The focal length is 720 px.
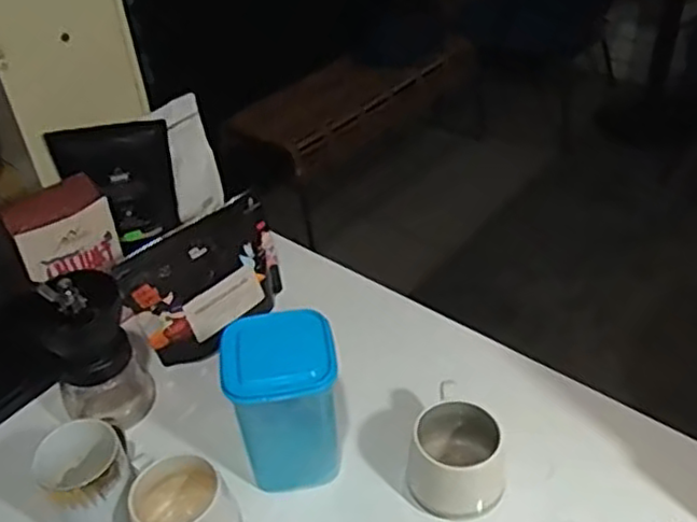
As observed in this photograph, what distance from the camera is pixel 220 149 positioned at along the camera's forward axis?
2381mm

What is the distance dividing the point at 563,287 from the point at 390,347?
1.469m

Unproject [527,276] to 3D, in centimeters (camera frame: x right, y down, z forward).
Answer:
(54.8, 4.6, 219.7)

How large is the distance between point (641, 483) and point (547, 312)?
151.7 centimetres

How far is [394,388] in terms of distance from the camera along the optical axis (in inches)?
30.35

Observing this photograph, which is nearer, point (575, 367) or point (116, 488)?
point (116, 488)

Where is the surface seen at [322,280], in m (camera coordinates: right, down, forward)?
(-0.038, 0.028, 1.054)

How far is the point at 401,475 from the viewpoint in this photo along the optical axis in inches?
27.39

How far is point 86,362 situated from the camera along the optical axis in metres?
0.687

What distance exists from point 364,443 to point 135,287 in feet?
0.950

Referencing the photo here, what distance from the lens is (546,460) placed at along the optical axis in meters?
0.691

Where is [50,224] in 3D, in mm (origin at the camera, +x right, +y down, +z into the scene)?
(-329, -40, 796)

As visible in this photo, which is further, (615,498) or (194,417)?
(194,417)

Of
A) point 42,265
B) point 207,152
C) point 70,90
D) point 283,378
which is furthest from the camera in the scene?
point 207,152

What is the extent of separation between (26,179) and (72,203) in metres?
0.301

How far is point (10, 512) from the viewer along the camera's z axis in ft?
2.330

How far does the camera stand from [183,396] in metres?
0.867

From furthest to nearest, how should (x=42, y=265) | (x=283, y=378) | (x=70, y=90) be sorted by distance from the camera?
(x=70, y=90), (x=42, y=265), (x=283, y=378)

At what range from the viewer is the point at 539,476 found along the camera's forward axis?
0.679 meters

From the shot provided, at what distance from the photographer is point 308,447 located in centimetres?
68.3

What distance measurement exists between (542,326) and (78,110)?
159.3 centimetres

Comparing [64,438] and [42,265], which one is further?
[42,265]

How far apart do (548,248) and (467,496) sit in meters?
1.628
